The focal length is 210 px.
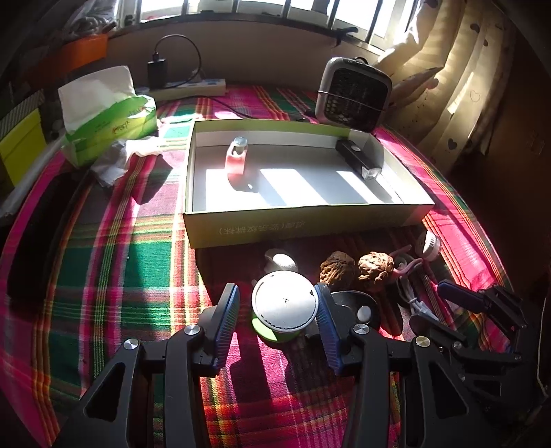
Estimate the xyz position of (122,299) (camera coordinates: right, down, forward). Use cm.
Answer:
(-10.4, 4.4, 11.2)

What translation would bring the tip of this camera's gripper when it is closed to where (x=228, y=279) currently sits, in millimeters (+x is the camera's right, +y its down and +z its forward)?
(-31, -4, 8)

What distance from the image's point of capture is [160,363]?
0.061 m

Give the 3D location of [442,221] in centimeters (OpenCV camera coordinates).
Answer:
(23.6, -1.8, 23.2)

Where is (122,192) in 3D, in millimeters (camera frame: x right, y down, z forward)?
(-151, -41, 167)

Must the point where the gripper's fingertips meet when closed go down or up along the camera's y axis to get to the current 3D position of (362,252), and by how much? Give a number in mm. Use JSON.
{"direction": "up", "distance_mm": 19}

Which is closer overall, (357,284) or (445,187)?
(357,284)

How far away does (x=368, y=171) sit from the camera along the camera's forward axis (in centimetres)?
22.3

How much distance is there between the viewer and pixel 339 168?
0.243 m

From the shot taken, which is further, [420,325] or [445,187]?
[445,187]

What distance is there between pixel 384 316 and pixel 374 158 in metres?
0.221

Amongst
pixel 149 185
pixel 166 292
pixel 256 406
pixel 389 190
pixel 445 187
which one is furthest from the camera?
pixel 445 187

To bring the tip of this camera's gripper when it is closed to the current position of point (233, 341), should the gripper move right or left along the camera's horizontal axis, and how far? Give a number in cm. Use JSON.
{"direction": "left", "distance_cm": 2.4}

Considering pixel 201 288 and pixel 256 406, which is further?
pixel 201 288

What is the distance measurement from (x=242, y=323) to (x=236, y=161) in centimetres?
14.1

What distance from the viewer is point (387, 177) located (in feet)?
0.815

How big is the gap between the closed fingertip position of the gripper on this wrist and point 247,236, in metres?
0.041

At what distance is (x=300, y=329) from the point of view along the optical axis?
0.313 feet

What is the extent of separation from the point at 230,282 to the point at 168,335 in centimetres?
5.5

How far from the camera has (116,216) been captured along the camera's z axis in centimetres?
15.0

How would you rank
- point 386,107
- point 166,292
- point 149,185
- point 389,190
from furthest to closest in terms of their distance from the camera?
point 386,107 > point 389,190 > point 149,185 > point 166,292

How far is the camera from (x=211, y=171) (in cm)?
19.9

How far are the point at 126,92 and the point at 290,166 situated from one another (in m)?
0.263

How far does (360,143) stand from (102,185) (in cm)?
33.6

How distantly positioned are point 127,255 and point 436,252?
10.60 inches

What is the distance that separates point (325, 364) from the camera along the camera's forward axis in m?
0.112

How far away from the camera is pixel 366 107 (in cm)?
28.1
